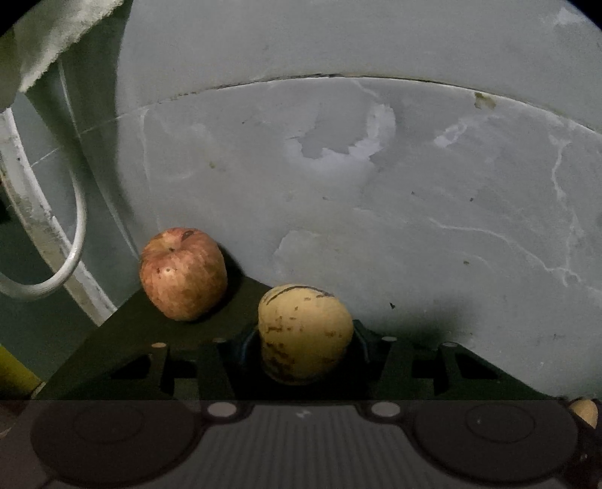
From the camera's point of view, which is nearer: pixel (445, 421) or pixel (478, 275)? Pixel (445, 421).
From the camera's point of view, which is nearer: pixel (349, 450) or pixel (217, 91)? Pixel (349, 450).
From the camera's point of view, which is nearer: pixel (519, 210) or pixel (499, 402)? Pixel (499, 402).
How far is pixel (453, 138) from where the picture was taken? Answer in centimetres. 6.9 cm.
